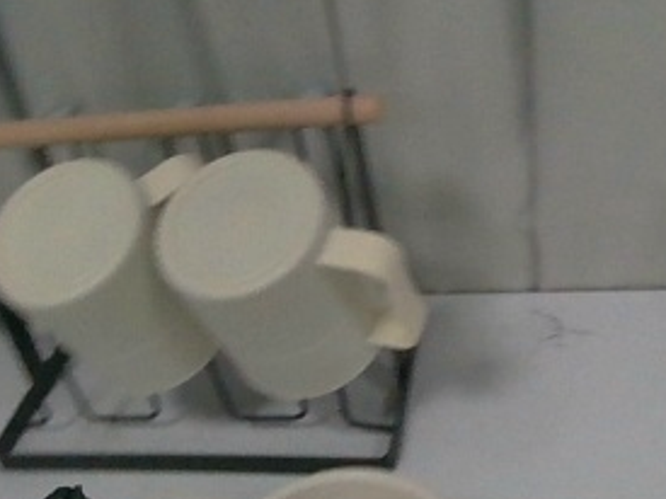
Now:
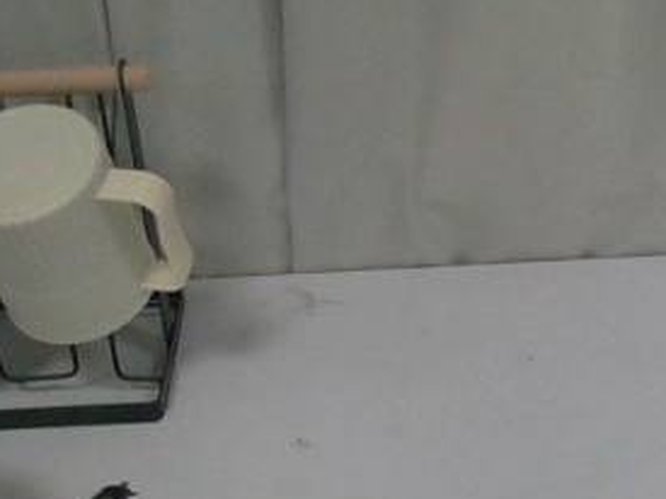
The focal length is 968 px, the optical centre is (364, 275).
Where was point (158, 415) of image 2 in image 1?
[389, 468]
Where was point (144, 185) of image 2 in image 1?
[368, 248]
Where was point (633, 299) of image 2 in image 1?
out of view
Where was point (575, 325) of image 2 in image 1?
out of view
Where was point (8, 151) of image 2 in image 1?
[226, 207]
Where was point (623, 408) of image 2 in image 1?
out of view
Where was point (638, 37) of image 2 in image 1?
out of view
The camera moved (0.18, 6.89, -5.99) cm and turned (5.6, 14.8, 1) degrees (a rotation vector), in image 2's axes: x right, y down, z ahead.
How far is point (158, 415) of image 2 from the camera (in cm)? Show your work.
Match in image 1: (389, 468)
Lens distortion: small
Without the rotation = (389, 468) rotated by (-5.6, -14.8, -1) degrees = (136, 578)
Disparity in y = 578 − 415 = 163 px
Pixels from centre = 578 − 275 = 303 px
Depth = (focal length × move down − pixels from centre × move ahead) / disparity = (968 × 6.89 − 303 × (-5.99)) / 163 = (6669.52 − (-1814.97)) / 163 = 8484.49 / 163 = 52.1 cm
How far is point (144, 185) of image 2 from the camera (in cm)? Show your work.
Match in image 1: (368, 248)
Lens distortion: small
Without the rotation = (368, 248) rotated by (-5.6, -14.8, -1) degrees = (112, 346)
Disparity in y = 346 − 185 = 161 px
Pixels from centre = 346 − 275 = 71 px
Depth = (focal length × move down − pixels from centre × move ahead) / disparity = (968 × 6.89 − 71 × (-5.99)) / 161 = (6669.52 − (-425.29)) / 161 = 7094.81 / 161 = 44.1 cm
